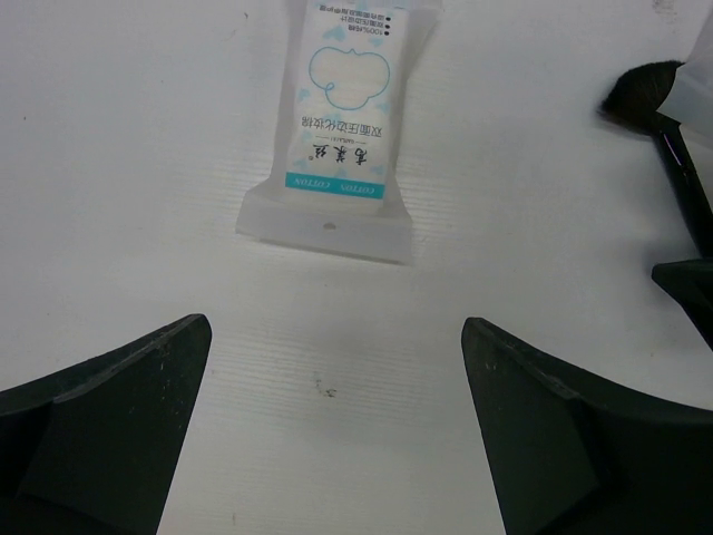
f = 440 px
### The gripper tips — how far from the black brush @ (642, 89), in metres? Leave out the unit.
0.274

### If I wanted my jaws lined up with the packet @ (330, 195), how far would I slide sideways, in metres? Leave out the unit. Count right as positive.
-0.009

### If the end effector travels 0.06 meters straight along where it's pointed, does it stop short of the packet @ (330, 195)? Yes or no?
yes

